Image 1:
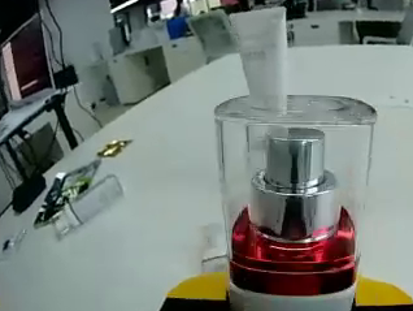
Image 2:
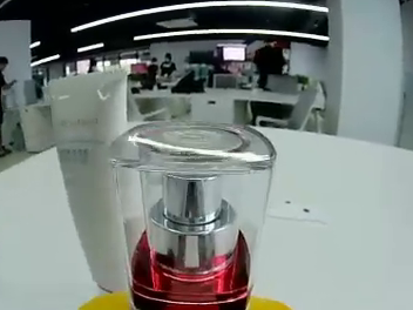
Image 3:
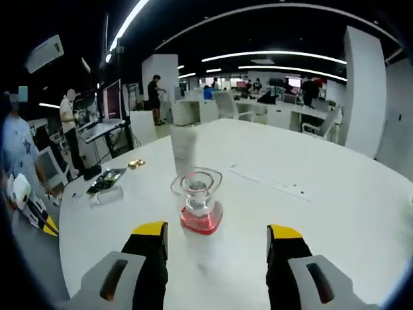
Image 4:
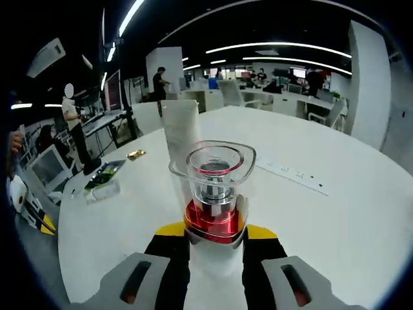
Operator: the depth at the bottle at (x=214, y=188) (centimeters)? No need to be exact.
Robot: Approximately 7 cm
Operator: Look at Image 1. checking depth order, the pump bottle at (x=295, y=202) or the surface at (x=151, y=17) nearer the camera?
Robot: The pump bottle at (x=295, y=202)
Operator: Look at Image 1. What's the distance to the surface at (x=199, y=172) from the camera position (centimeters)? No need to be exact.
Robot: Approximately 38 cm
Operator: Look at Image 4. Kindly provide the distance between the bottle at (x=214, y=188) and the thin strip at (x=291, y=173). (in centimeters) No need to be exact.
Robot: Approximately 29 cm
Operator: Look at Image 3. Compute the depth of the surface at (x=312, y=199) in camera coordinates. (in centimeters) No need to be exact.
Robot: Approximately 27 cm
